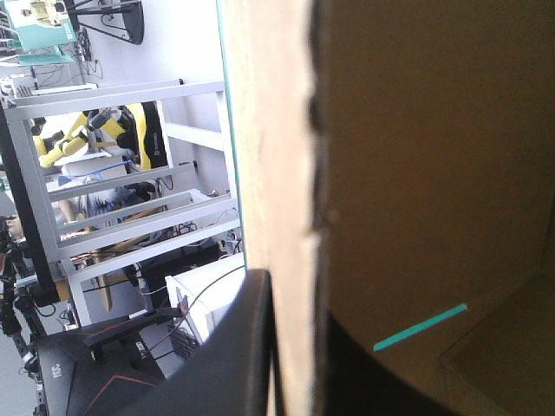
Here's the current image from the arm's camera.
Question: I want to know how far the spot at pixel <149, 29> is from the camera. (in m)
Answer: about 2.861 metres

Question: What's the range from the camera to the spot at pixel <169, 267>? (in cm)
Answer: about 212.0 centimetres

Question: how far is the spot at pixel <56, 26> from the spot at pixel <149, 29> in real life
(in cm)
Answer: about 62.1 centimetres

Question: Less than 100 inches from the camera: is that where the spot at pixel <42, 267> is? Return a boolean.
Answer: true

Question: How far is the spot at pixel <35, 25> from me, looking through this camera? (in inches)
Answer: about 110.8 inches

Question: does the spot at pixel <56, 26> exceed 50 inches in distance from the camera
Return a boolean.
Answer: true

